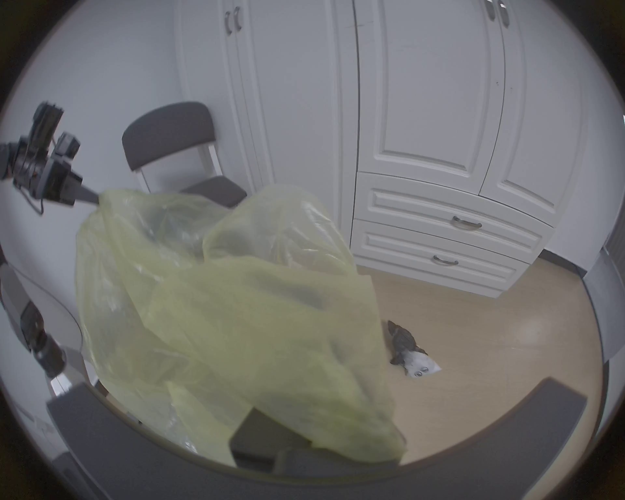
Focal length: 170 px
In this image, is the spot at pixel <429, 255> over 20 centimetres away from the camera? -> yes
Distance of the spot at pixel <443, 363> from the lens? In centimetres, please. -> It's about 42.7 centimetres away.
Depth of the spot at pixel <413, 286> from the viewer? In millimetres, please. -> 678 millimetres from the camera.
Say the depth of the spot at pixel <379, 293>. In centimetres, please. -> Its depth is about 67.2 centimetres.
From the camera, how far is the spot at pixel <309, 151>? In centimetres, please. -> Around 51.7 centimetres.
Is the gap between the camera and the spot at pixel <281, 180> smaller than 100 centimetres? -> yes
